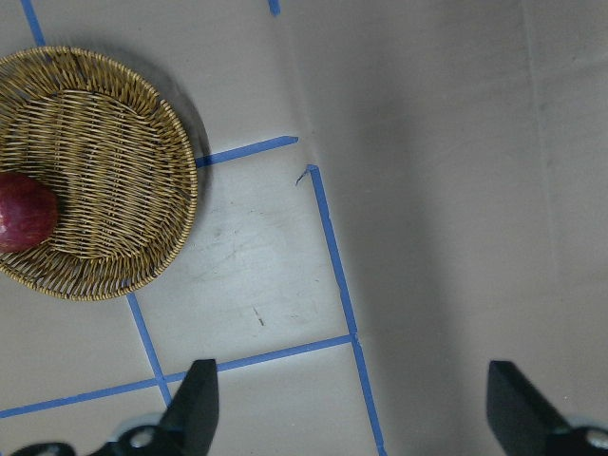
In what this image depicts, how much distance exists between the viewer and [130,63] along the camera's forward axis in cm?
44.5

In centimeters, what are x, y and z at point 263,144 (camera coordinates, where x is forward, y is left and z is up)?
(46.7, 5.1, 8.7)

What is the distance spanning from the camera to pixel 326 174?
1.560ft

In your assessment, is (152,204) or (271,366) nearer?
(152,204)

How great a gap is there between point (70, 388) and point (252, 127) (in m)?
0.391

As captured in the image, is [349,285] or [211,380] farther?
[349,285]

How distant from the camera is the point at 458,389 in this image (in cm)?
54.7

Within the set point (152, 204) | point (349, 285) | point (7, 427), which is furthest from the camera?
point (7, 427)

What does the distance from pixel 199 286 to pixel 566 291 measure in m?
0.424

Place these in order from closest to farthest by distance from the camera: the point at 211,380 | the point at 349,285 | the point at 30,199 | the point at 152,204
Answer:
the point at 211,380 < the point at 30,199 < the point at 152,204 < the point at 349,285

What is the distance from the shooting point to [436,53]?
0.443 m

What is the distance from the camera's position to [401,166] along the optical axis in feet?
1.554

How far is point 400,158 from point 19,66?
0.386 metres

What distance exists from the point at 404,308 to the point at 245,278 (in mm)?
187

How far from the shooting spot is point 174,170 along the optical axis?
0.465 m

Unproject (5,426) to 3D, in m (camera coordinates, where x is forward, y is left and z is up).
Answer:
(0.558, 0.390, -0.252)

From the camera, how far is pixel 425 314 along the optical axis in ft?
1.704

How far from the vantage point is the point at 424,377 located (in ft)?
1.776

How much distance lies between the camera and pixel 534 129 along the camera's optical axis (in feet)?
1.522

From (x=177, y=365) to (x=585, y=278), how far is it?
491 millimetres

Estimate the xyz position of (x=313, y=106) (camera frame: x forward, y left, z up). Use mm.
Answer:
(457, -2, 124)

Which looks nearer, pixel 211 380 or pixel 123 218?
pixel 211 380

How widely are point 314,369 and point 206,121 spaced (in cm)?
31.4
